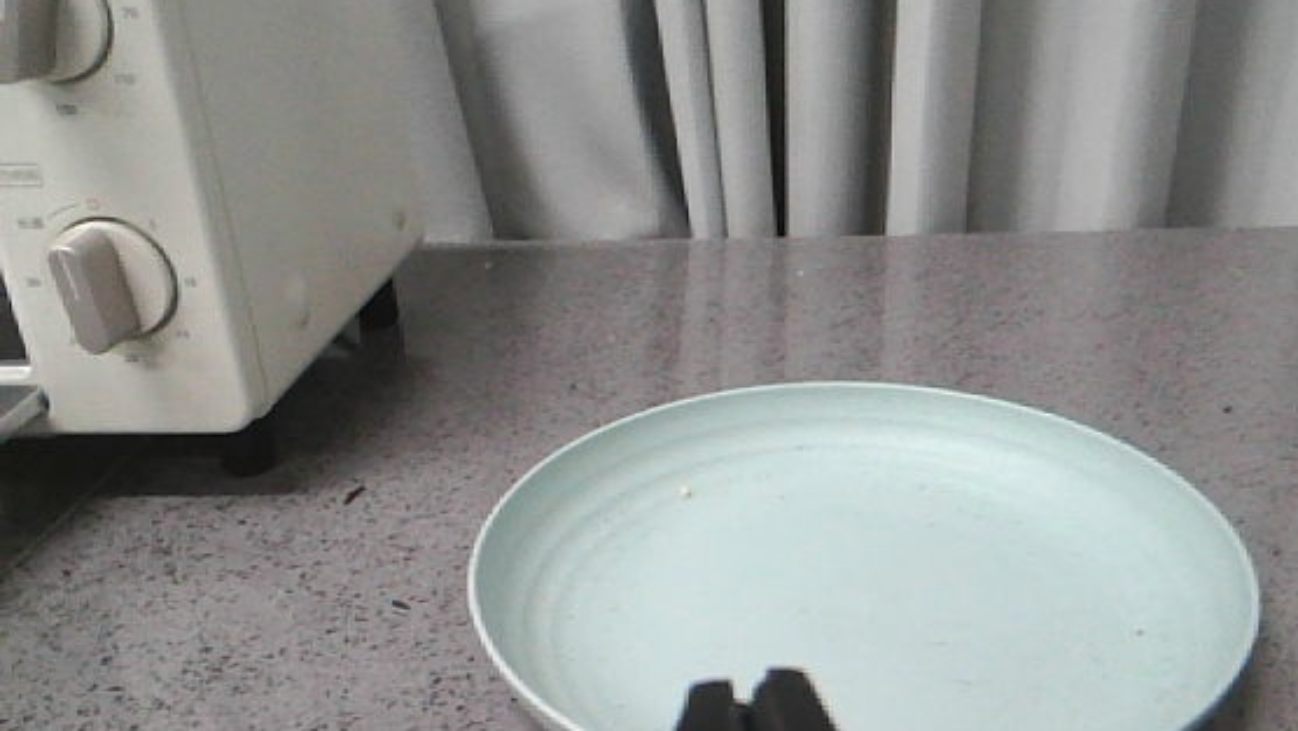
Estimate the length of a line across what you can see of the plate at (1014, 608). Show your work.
Actual size ≈ 19.1 cm
Opposite edges: (483, 534), (1239, 665)
Size in pixels = √((1239 − 483)² + (665 − 534)²) = 767 px
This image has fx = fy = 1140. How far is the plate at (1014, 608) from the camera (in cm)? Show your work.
Depth = focal length × actual size ÷ size in pixels = 1140 × 19.1 ÷ 767 = 28.4 cm
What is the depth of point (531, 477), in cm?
33.5
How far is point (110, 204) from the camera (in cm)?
33.2
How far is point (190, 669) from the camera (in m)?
0.302
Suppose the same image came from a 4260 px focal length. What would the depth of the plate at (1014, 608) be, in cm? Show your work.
Depth = focal length × actual size ÷ size in pixels = 4260 × 19.1 ÷ 767 = 106.1 cm
